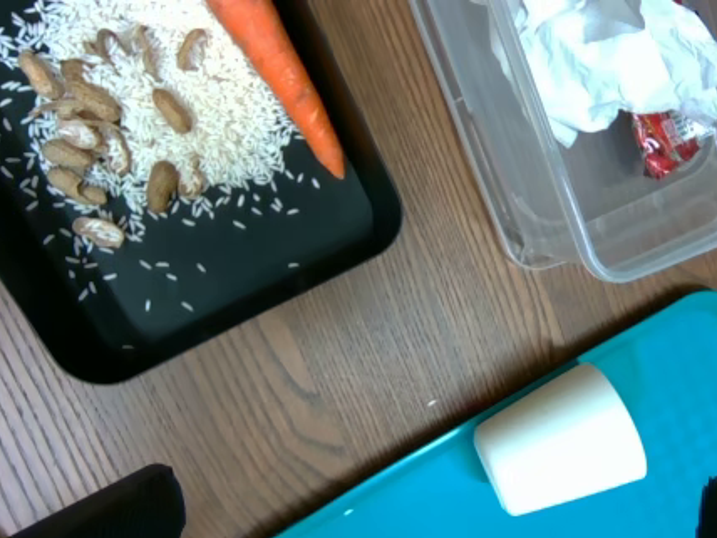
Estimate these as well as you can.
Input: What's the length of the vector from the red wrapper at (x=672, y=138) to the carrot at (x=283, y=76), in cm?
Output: 23.6 centimeters
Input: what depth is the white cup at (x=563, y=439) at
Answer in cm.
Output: 31.9 centimeters
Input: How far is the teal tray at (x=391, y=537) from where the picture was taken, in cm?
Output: 35.6 centimeters
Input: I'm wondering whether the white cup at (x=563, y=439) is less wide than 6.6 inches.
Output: yes
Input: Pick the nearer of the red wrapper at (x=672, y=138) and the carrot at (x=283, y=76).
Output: the carrot
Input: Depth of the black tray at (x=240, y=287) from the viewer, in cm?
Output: 31.4 centimeters
